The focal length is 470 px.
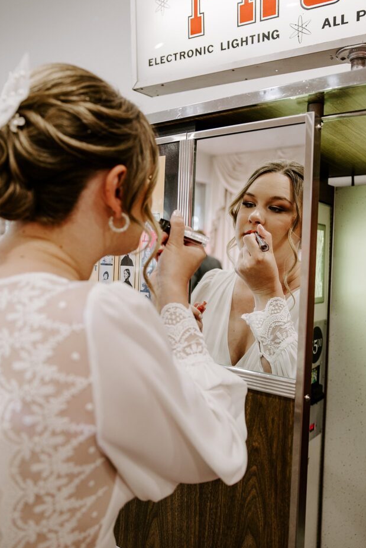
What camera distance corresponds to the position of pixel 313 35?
1.32m

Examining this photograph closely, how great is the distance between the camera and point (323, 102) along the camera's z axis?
1204mm

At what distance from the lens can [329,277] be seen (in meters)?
1.86

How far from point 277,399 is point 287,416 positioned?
0.16ft

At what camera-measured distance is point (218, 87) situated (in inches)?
93.3

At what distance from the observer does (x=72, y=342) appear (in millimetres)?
651

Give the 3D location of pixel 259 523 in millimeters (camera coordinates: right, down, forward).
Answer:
(209, 685, 1296)

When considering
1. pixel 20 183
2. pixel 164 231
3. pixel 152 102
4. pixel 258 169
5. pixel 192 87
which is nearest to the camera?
pixel 20 183

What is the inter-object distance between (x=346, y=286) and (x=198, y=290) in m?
0.69

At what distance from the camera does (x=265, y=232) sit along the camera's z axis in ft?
4.30

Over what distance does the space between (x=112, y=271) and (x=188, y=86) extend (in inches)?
28.1

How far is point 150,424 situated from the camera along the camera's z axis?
2.26 ft

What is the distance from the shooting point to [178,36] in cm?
160

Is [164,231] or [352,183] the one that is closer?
[164,231]

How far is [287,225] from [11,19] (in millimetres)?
3179

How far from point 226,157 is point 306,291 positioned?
1.53 ft

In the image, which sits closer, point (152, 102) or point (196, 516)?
point (196, 516)

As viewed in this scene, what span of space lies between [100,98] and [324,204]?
1.24 meters

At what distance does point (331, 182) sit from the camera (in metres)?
1.85

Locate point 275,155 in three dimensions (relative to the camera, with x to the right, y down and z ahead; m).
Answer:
(0.25, -0.32, 1.27)

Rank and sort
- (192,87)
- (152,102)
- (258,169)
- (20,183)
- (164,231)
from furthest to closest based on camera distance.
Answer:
(152,102) → (192,87) → (258,169) → (164,231) → (20,183)

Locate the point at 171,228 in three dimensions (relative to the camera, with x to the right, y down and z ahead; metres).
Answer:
(-0.03, -0.11, 1.09)
